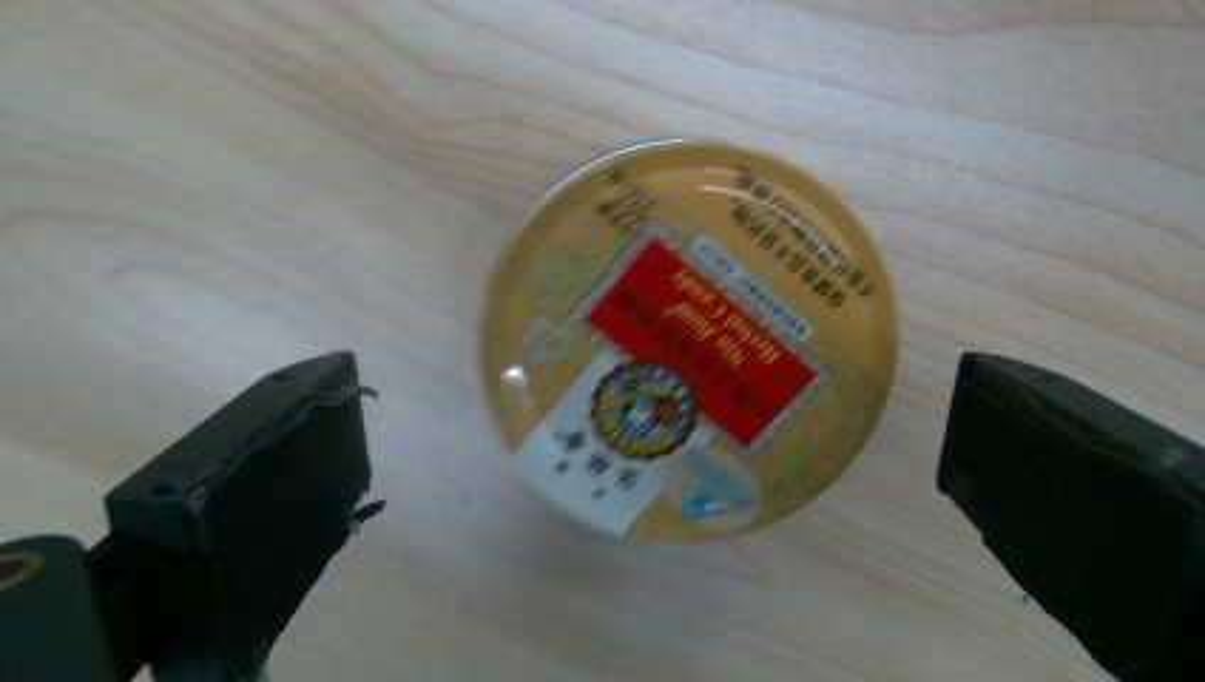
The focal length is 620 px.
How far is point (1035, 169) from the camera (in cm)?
11.7
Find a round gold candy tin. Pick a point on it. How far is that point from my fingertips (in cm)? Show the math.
Where the fingertips would meet: at (650, 376), depth ≈ 11.2 cm
Round gold candy tin: at (692, 336), depth ≈ 9.7 cm
Forward = object depth - fingertip depth = 9.7 - 11.2 = -1.5 cm
Right of the fingertips ≈ 0.5 cm
Down from the fingertips ≈ -0.7 cm
Straight-line distance = sqrt(forward^2 + right^2 + down^2) = sqrt((-1.5)^2 + 0.5^2 + (-0.7)^2) = 1.7 cm
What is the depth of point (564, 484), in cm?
10.3
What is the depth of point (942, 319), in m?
0.12
